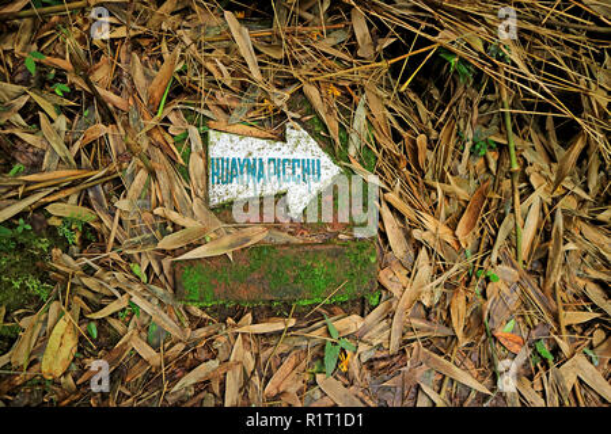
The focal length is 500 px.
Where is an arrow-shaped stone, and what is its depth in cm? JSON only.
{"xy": [268, 168], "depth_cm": 58.1}
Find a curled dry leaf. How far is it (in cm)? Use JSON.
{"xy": [227, 243], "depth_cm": 56.5}
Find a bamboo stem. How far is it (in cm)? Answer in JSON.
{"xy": [512, 171], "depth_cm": 61.0}
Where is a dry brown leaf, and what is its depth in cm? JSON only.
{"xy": [409, 299], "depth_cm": 59.8}
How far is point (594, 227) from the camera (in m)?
0.631
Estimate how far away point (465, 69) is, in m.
0.590
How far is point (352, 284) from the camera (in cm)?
58.5
